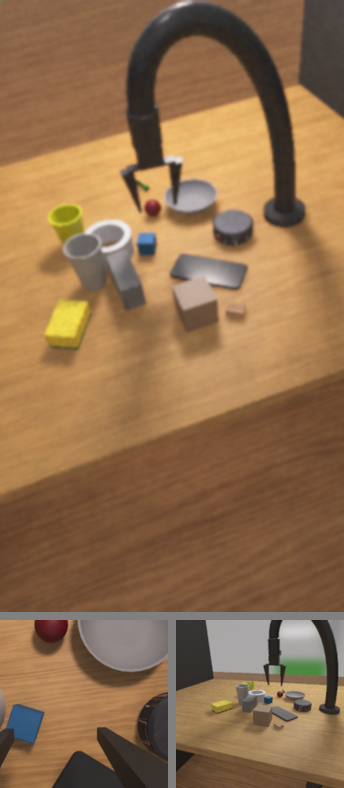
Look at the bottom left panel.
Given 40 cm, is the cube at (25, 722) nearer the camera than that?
yes
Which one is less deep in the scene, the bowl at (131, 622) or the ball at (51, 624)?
the ball
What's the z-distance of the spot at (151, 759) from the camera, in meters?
0.094 m
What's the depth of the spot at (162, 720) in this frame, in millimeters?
230 mm
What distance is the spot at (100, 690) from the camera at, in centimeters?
25.3 cm
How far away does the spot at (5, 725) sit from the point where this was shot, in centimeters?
23.5 cm
